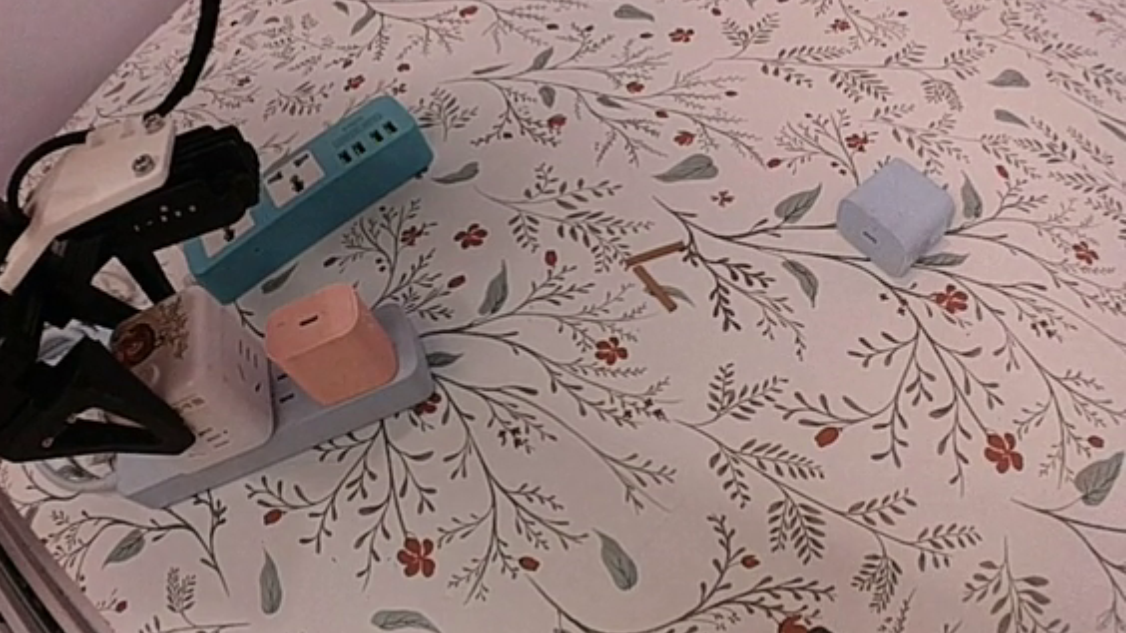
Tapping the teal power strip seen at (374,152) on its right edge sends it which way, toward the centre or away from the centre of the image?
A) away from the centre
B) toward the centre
A) away from the centre
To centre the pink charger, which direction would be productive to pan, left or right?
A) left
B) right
A) left
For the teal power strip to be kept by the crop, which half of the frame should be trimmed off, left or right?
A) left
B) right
B) right
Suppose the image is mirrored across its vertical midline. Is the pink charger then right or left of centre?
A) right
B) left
A) right
